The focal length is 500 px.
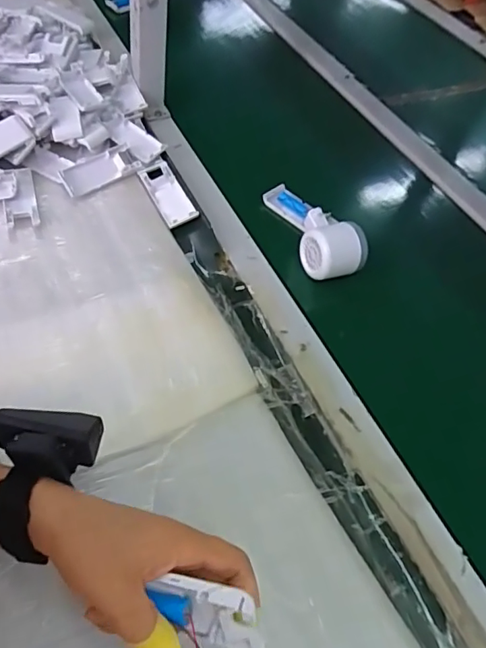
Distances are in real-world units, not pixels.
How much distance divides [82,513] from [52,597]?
4.52 inches

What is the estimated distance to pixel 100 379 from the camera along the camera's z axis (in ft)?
1.48

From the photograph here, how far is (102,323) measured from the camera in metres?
0.48

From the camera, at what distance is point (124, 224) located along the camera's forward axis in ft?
1.91

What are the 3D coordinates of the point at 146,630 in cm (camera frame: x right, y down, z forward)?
(-5.0, 15.6, 25.0)

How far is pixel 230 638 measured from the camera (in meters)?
0.28

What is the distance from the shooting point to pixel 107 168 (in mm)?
626

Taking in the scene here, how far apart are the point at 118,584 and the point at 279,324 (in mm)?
326

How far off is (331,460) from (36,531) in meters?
0.27

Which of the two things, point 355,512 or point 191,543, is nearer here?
point 191,543

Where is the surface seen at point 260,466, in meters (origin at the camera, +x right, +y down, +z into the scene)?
(0.012, 0.122, 0.436)

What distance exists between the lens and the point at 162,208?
0.61m

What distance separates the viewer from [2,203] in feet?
1.85

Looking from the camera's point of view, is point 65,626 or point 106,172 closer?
point 65,626

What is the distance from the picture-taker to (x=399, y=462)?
0.47 metres

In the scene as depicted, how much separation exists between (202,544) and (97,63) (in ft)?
2.27

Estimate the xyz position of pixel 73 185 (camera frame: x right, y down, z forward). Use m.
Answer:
(-0.211, -0.170, 0.598)

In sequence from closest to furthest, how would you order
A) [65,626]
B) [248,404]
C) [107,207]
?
[65,626], [248,404], [107,207]

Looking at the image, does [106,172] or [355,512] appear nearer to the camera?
[355,512]

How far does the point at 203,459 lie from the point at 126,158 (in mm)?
408

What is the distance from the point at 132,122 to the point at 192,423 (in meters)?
0.44

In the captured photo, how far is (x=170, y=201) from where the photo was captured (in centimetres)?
62.1

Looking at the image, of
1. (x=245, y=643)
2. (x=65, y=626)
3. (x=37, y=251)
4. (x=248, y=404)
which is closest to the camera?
(x=245, y=643)
